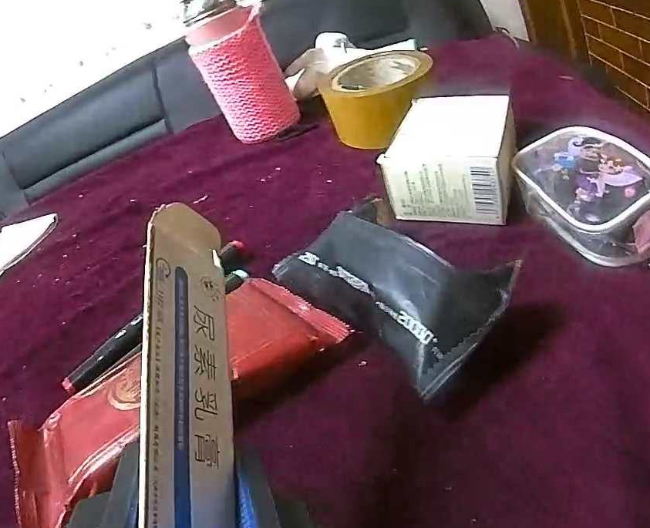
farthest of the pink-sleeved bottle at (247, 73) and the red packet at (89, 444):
The pink-sleeved bottle.
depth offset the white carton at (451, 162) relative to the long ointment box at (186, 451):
7 inches.
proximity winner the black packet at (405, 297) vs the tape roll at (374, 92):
The black packet.
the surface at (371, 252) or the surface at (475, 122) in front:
The surface at (371, 252).
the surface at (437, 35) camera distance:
52 inches.
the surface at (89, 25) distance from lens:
57 inches.
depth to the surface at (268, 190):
16 inches.
